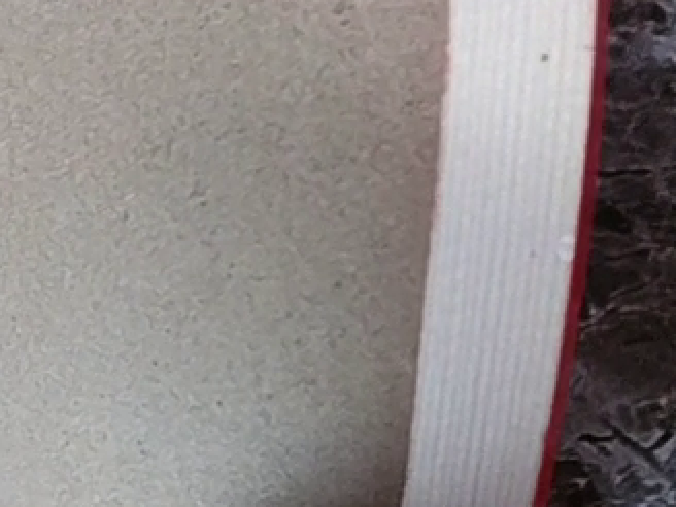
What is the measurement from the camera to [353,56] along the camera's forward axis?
86mm

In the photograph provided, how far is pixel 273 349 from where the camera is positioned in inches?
3.81

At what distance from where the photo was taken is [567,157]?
0.220 ft

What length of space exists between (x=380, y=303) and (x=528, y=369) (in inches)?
0.94

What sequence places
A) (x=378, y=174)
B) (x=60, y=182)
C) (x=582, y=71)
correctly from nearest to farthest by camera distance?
1. (x=582, y=71)
2. (x=378, y=174)
3. (x=60, y=182)

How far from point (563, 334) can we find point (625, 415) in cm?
2.6

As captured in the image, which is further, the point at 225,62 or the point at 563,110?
the point at 225,62

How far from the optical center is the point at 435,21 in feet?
0.27

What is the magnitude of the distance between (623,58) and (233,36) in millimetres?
51

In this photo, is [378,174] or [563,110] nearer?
[563,110]

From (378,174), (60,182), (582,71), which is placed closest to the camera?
(582,71)

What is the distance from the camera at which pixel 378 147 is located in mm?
87

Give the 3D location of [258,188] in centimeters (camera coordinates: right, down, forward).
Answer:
(-1.1, -0.9, 9.4)

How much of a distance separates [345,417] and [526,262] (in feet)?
0.12

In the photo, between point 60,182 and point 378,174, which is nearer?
point 378,174

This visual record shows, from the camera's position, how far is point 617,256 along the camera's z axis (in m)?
0.09

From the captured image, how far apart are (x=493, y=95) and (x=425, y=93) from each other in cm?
1.6

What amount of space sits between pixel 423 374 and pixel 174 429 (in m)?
0.05

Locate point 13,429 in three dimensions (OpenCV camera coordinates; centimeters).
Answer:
(-6.2, 3.3, 12.1)

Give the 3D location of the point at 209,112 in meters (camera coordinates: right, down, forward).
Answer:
(-0.018, -0.019, 0.095)

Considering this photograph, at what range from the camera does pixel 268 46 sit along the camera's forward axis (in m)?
0.09

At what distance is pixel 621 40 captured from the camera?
0.268 ft

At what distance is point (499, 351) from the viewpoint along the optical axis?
73 millimetres
